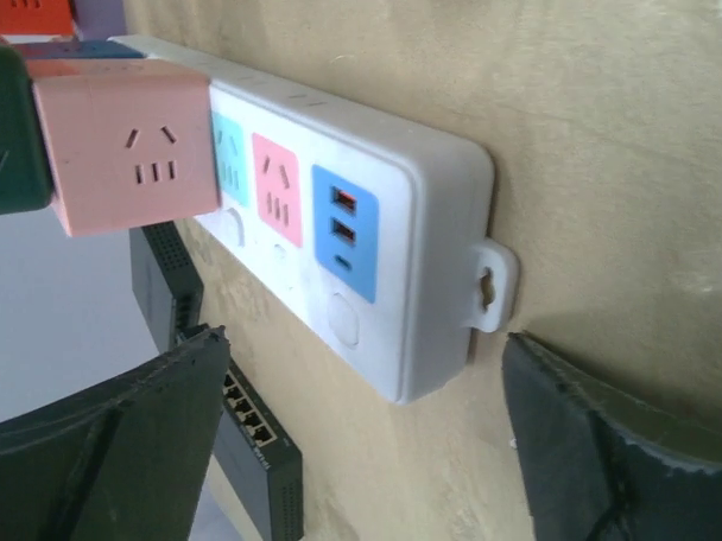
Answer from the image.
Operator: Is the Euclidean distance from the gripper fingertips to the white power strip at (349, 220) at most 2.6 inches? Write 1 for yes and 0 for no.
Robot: 1
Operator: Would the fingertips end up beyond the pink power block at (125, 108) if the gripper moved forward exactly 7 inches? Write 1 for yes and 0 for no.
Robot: 1
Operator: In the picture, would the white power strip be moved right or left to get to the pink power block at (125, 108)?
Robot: left
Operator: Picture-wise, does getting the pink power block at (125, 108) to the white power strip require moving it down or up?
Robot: down
